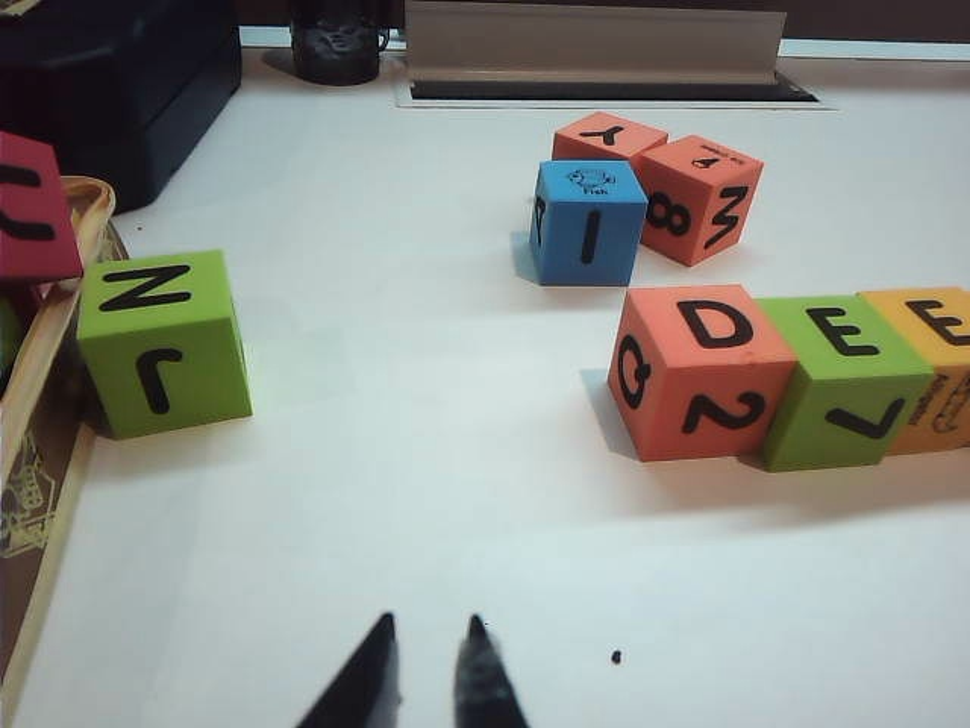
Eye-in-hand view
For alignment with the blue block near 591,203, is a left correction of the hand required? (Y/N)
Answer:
N
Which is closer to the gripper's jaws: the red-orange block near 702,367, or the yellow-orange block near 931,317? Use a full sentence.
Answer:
Between the yellow-orange block near 931,317 and the red-orange block near 702,367, the end-of-arm tool is nearest to the red-orange block.
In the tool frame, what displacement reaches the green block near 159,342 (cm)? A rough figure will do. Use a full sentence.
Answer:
You'd move 11 cm to the left, 3 cm down and 16 cm forward.
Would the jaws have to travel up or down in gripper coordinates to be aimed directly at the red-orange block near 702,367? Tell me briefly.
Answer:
Move the gripper down.
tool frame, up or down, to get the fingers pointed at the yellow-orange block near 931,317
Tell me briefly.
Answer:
Move down.
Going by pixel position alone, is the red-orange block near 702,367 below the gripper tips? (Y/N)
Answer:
N.
